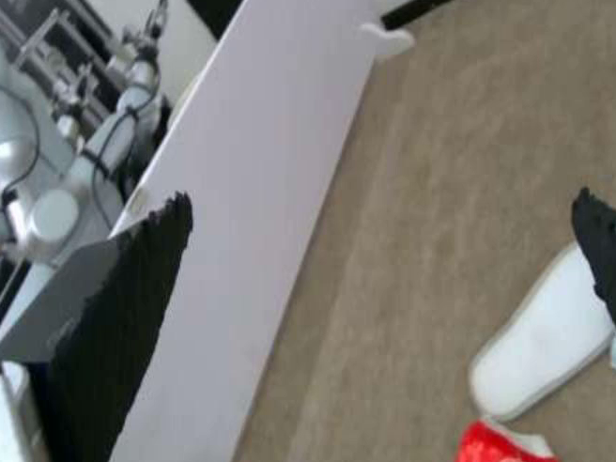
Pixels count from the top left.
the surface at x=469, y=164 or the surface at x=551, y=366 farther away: The surface at x=469, y=164.
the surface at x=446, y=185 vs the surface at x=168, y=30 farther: The surface at x=168, y=30.
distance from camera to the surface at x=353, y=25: 54.4in.
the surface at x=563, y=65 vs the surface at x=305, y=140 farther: The surface at x=305, y=140.
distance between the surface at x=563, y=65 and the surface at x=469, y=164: 9.6in.
